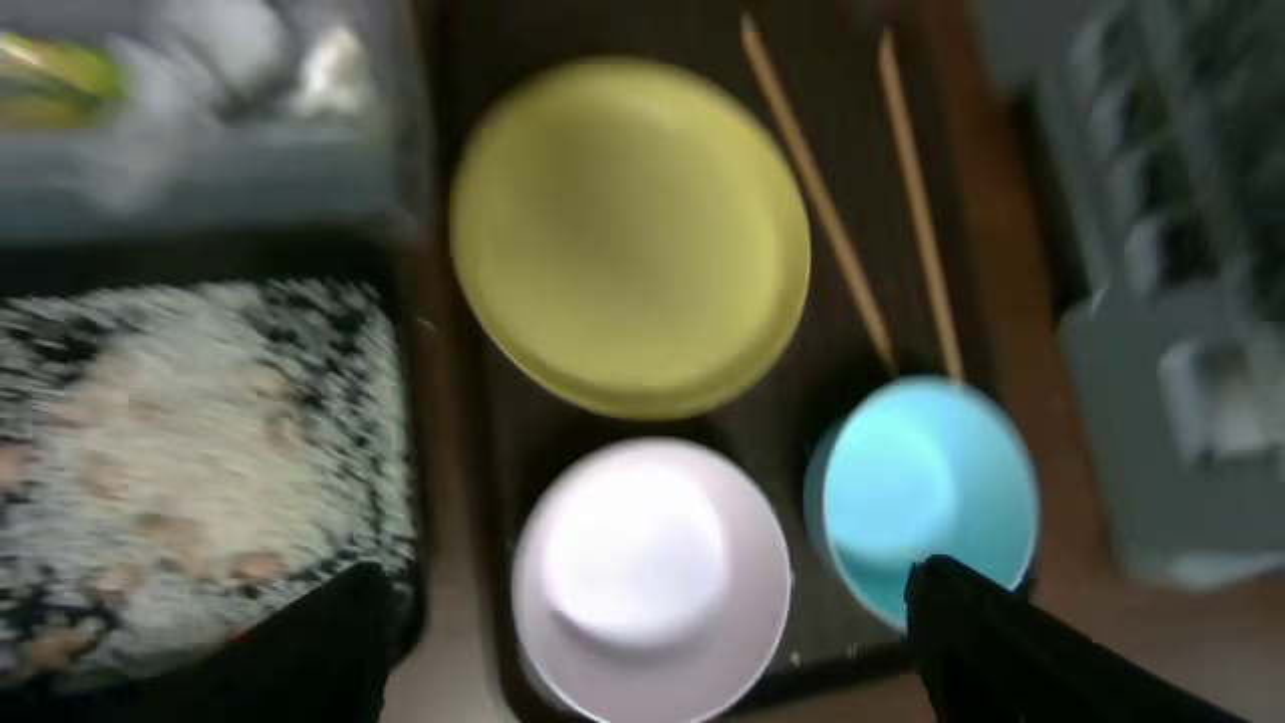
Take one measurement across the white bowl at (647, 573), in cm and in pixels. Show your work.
Physical span ≈ 12.3 cm
Edge pixels: (512, 580), (792, 580)
Span in pixels = 792 − 512 = 280 px
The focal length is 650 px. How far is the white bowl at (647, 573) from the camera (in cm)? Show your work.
Depth = focal length × physical span / span in pixels = 650 × 12.3 / 280 = 28.6 cm
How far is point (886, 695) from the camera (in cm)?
34.2
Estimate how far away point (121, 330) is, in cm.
28.5
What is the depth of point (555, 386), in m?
0.307
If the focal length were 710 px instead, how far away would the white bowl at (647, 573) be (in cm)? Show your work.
Depth = focal length × physical span / span in pixels = 710 × 12.3 / 280 = 31.2 cm
